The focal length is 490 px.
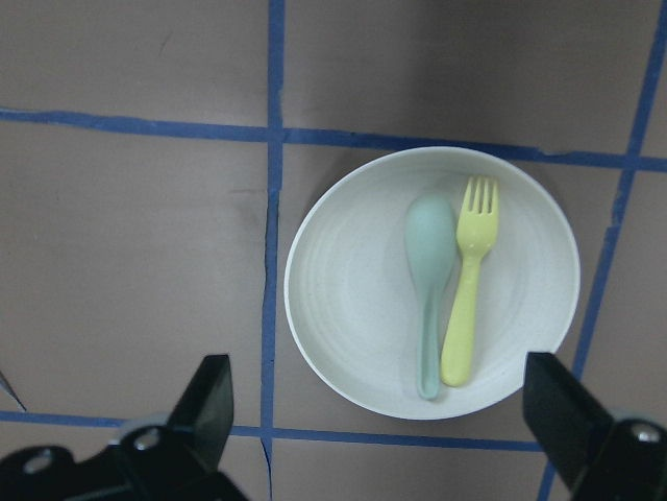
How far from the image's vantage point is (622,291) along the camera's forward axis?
361 millimetres

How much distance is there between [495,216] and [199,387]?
249 millimetres

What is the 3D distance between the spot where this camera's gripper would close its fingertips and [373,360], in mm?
221

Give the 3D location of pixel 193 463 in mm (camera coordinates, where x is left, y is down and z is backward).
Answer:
(28, 41, -92)

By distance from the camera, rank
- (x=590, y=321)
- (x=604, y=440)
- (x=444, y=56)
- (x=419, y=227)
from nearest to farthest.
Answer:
(x=604, y=440), (x=444, y=56), (x=419, y=227), (x=590, y=321)

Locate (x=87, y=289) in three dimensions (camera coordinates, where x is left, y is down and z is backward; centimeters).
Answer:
(18.4, 2.9, -35.1)

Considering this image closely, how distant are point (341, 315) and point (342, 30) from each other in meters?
0.194

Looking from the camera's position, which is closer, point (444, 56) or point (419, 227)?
point (444, 56)

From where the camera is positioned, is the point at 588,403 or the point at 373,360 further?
the point at 373,360

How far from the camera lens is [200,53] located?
0.994 ft

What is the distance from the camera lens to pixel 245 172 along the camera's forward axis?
0.327 metres

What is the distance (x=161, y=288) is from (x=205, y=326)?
0.042 m

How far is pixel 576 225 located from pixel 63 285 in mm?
370

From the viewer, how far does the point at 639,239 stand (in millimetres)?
348

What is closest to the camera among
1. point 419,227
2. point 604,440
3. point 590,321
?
point 604,440

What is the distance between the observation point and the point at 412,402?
0.371 meters

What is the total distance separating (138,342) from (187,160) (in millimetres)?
145

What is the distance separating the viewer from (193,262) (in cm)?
34.7

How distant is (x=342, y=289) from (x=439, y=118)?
0.448ft

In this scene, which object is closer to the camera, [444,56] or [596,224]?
[444,56]

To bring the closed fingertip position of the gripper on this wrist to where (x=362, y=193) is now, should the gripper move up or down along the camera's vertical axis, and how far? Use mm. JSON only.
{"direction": "up", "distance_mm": 76}

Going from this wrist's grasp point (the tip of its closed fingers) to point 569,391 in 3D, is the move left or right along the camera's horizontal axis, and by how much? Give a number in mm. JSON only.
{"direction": "right", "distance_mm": 44}

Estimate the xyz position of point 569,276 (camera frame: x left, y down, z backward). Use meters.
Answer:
(-0.156, 0.019, -0.334)

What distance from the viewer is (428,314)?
36.1 centimetres

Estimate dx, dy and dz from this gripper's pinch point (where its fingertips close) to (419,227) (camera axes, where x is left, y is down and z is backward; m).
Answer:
(-0.042, -0.054, -0.179)

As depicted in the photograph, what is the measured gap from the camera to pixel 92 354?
0.368 metres

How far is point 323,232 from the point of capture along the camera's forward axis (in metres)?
0.340
